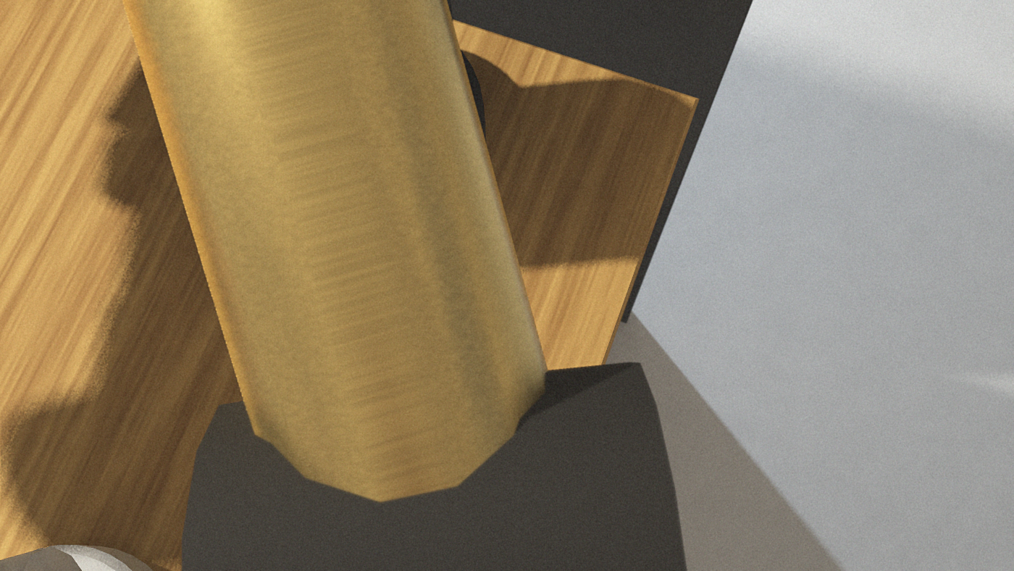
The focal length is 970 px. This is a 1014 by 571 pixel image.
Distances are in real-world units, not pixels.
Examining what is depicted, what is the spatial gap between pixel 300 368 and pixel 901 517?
1153 mm

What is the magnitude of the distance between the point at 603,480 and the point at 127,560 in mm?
348

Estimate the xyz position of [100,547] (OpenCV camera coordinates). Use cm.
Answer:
(-20.5, 13.2, 48.7)

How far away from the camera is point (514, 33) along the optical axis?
0.683 meters

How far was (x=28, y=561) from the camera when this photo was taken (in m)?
0.373

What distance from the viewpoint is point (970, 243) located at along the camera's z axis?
1.300 metres

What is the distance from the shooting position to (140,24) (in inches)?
8.79

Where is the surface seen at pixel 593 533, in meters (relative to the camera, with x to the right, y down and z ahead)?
(0.019, 0.055, 0.213)

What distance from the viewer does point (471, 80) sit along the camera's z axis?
534 millimetres

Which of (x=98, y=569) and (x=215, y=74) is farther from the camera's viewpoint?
(x=98, y=569)

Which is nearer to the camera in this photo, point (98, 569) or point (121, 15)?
point (98, 569)

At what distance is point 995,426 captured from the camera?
4.040 feet

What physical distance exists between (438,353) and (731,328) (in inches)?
43.38

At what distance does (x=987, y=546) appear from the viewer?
1191 mm

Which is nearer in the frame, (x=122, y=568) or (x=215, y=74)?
(x=215, y=74)

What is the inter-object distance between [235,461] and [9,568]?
20.3 centimetres

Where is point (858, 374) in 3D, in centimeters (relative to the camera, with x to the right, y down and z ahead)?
(45.6, 11.5, 125.4)

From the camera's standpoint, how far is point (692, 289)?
1.291 meters

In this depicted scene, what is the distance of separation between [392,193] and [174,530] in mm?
356

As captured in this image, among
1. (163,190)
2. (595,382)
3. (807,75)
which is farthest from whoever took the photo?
(807,75)

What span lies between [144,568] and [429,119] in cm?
36.0

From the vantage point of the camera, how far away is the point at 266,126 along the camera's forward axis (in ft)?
0.691

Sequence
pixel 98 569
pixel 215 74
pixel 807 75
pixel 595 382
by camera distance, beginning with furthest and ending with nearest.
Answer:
pixel 807 75 > pixel 98 569 > pixel 595 382 > pixel 215 74
